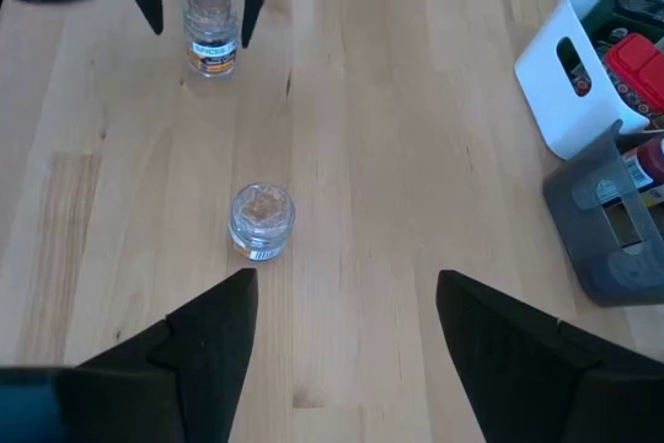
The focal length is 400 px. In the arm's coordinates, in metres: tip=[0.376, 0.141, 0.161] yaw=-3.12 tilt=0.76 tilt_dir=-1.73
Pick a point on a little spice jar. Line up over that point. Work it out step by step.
Little spice jar: pixel (262, 204)
Going straight down, the gripper lands at: (284, 344)
Error right in the picture ≈ -0.021 m
Error up in the picture ≈ 0.075 m
Picture right, in the arm's axes = (cos(yaw), sin(yaw)) = (cos(-3.12), sin(-3.12)) = (-1.000, -0.022)
Picture up, in the arm's axes = (-sin(yaw), cos(yaw)) = (0.022, -1.000)
Move = error right × picture right + error up × picture up = -0.021 × (-1.000, -0.022) + 0.075 × (0.022, -1.000) = (0.023, -0.075) m
Goal = tip + move = (0.376, 0.141) + (0.023, -0.075) = (0.399, 0.066) m
Length of the move = √(0.023² + (-0.075)²) = 0.078 m
Lined up before moving (within 0.02 m)? 0.078 ≥ 0.02, so no
